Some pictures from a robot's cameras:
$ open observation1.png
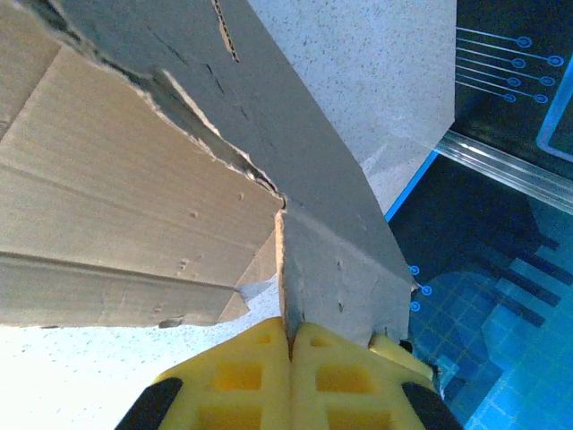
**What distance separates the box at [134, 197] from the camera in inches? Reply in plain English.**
Estimated at 9.6 in.

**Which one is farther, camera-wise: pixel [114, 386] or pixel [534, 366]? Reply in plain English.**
Pixel [534, 366], it's more distant.

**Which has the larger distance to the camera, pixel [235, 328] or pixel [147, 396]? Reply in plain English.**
Pixel [235, 328] is the farther one.

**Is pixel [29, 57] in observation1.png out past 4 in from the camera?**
yes

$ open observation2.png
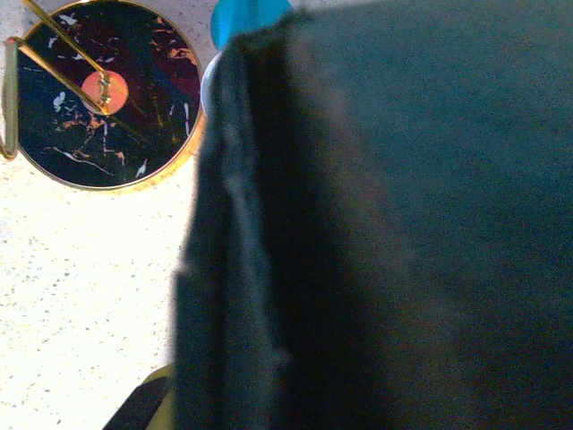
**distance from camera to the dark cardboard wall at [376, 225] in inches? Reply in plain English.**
It's roughly 7.9 in from the lens.

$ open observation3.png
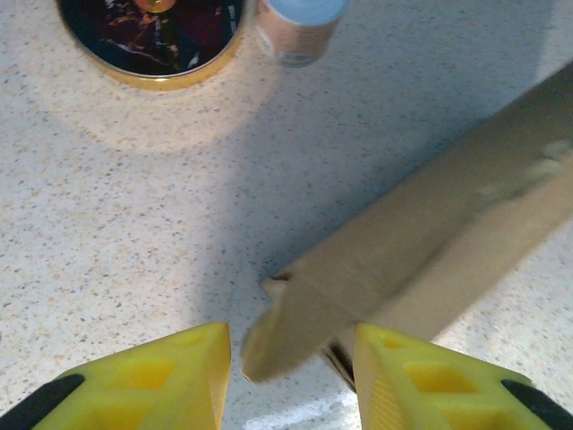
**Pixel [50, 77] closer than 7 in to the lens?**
no

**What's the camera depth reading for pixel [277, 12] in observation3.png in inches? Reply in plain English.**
Looks like 10.4 in.

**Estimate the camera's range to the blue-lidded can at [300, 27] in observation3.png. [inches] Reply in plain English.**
Roughly 10.5 in from the viewpoint.

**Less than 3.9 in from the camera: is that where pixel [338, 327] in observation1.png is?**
no

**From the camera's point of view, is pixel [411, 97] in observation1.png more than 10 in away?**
yes

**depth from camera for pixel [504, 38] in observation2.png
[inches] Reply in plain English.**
Around 8.6 in.

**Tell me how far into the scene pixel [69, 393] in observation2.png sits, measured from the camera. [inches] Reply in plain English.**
Roughly 10.8 in.

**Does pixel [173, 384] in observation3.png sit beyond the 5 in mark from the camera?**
no

